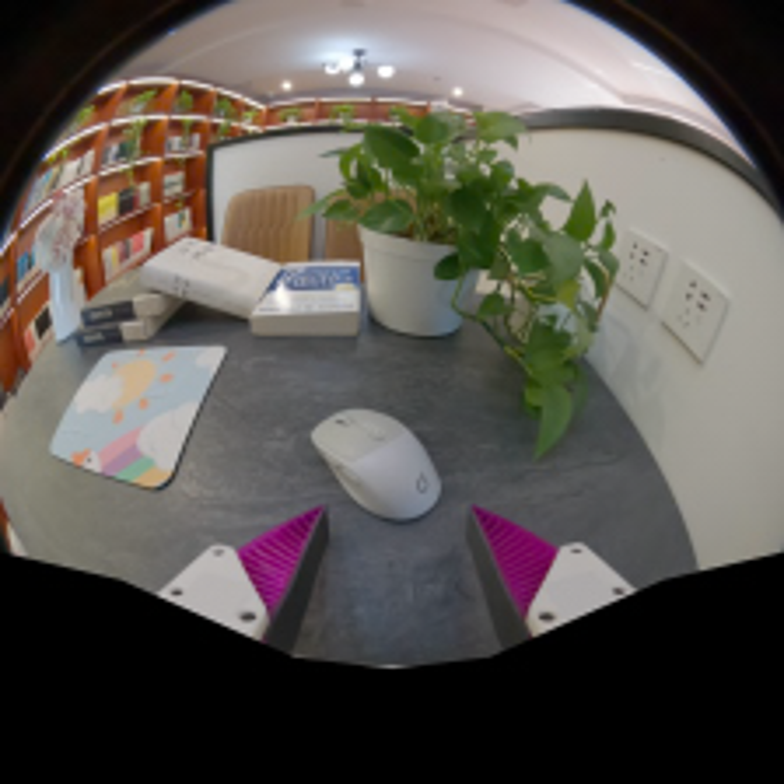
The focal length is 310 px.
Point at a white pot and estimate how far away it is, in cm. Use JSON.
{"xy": [404, 292], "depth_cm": 34.2}
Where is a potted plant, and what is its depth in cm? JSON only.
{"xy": [435, 201], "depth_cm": 24.1}
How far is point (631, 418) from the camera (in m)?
0.313
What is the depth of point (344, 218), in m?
0.310
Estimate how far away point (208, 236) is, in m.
1.155
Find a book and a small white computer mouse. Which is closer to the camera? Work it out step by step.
Book: pixel (309, 299), depth ~ 38.0 cm
Small white computer mouse: pixel (376, 460), depth ~ 19.7 cm
Comparison: 19.7 < 38.0
Closer: small white computer mouse
